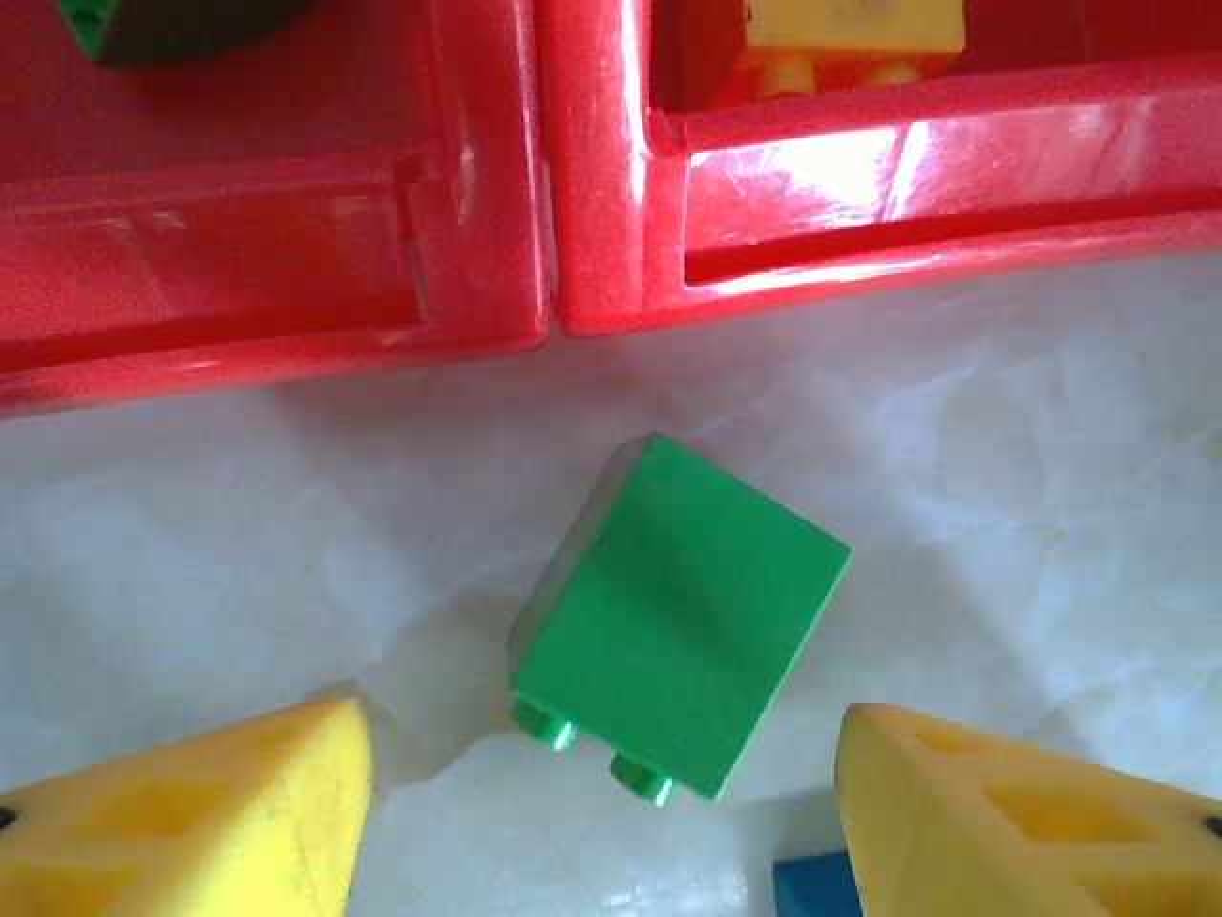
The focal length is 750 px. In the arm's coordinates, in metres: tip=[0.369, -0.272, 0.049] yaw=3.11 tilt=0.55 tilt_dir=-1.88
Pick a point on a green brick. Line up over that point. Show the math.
Green brick: pixel (678, 612)
Going straight down, the gripper lands at: (603, 736)
Gap right in the image ≈ 0.010 m
Gap up in the image ≈ 0.015 m
Image right, in the arm's axes = (cos(yaw), sin(yaw)) = (cos(3.11), sin(3.11)) = (-1.000, 0.032)
Image up, in the arm's axes = (-sin(yaw), cos(yaw)) = (-0.032, -1.000)
Move = gap right × image right + gap up × image up = 0.010 × (-1.000, 0.032) + 0.015 × (-0.032, -1.000) = (-0.010, -0.015) m
Goal = tip + move = (0.369, -0.272) + (-0.010, -0.015) = (0.359, -0.287) m
Length of the move = √((-0.010)² + (-0.015)²) = 0.018 m
Lined up before the move (within 0.02 m)? 0.018 < 0.02, so yes
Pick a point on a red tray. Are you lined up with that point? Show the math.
Red tray: pixel (600, 230)
Going straight down, the gripper lands at: (603, 736)
Gap right in the image ≈ -0.003 m
Gap up in the image ≈ 0.061 m
Image right, in the arm's axes = (cos(yaw), sin(yaw)) = (cos(3.11), sin(3.11)) = (-1.000, 0.032)
Image up, in the arm's axes = (-sin(yaw), cos(yaw)) = (-0.032, -1.000)
Move = gap right × image right + gap up × image up = -0.003 × (-1.000, 0.032) + 0.061 × (-0.032, -1.000) = (0.001, -0.061) m
Goal = tip + move = (0.369, -0.272) + (0.001, -0.061) = (0.370, -0.333) m
Length of the move = √(0.001² + (-0.061)²) = 0.061 m
Lined up (within 0.02 m)? 0.061 ≥ 0.02, so no
